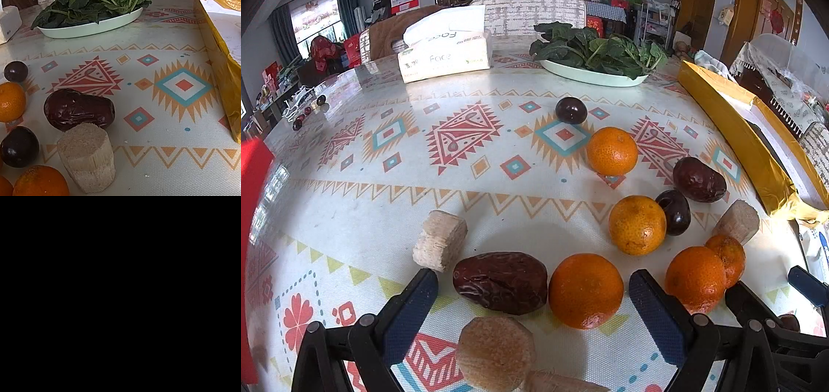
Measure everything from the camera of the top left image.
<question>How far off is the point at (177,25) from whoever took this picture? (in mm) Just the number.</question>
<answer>312</answer>
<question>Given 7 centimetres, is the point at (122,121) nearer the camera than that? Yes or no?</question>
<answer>no</answer>
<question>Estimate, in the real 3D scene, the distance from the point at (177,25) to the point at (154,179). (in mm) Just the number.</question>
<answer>250</answer>
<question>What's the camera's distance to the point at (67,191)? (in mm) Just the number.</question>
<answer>107</answer>
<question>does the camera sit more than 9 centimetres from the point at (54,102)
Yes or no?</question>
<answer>yes</answer>
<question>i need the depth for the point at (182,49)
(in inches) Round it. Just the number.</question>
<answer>10</answer>
